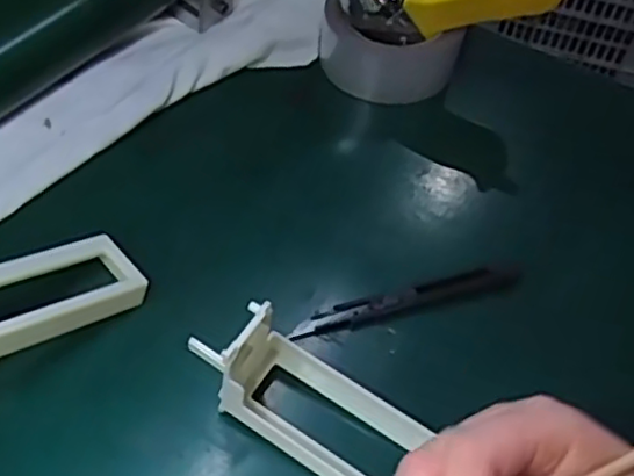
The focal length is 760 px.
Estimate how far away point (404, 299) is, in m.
0.479
